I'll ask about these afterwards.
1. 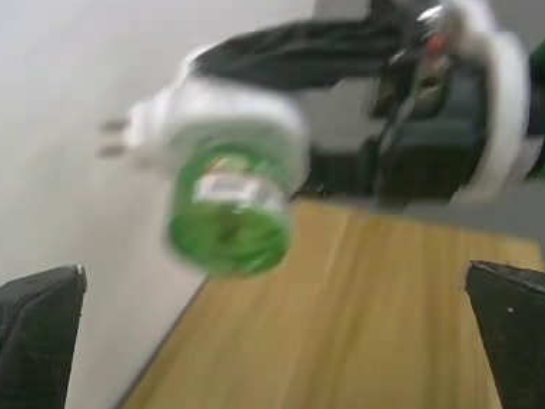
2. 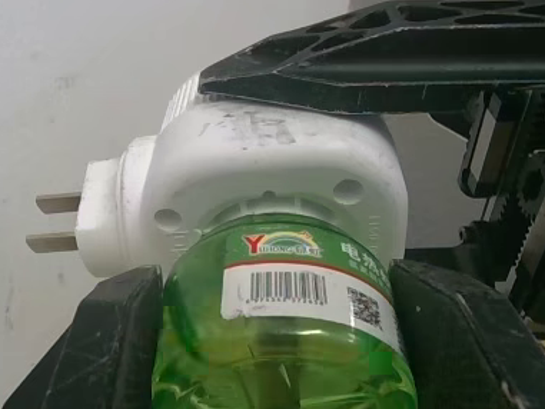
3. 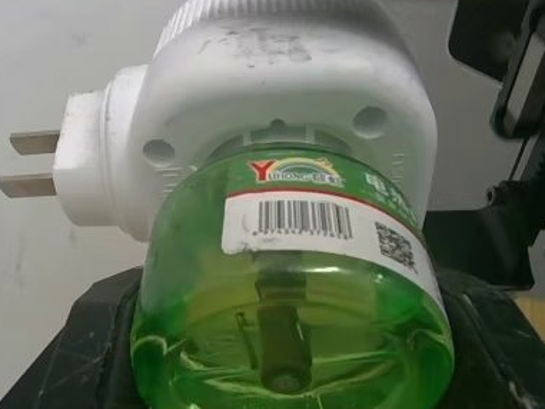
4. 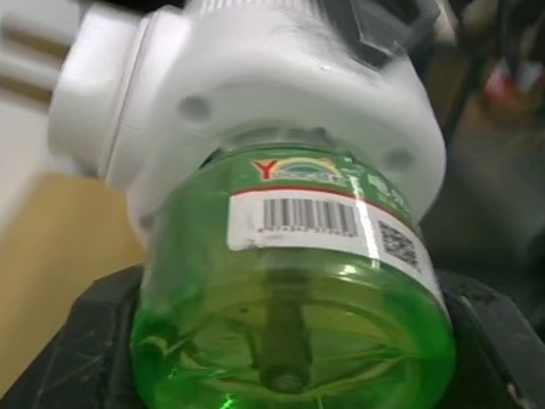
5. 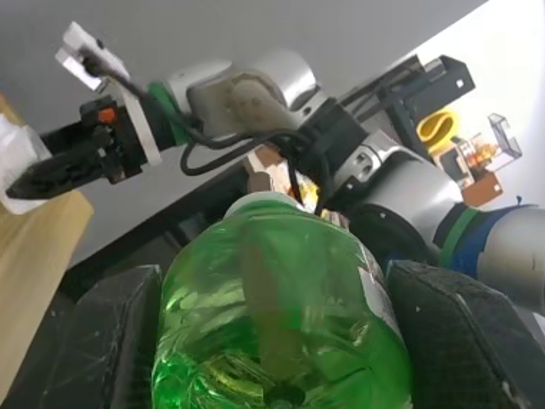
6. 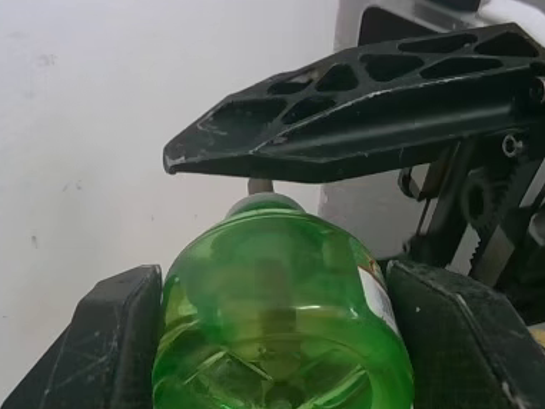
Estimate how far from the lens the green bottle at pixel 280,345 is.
The green bottle at pixel 280,345 sits about 8.4 cm away.

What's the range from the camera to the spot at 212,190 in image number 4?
Depth: 7.8 cm.

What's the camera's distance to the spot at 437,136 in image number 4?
Estimated at 10.1 cm.

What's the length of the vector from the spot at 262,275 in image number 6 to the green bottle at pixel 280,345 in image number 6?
Best guess: 1.2 cm.

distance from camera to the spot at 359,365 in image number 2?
Its depth is about 7.7 cm.

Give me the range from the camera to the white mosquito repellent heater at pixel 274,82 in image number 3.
8.3 cm, roughly.

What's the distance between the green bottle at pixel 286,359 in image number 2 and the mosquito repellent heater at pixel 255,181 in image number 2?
They're about 3.4 cm apart.

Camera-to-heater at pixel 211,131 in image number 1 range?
It's 18.3 cm away.

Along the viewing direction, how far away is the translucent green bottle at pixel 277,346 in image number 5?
That's 8.5 cm.

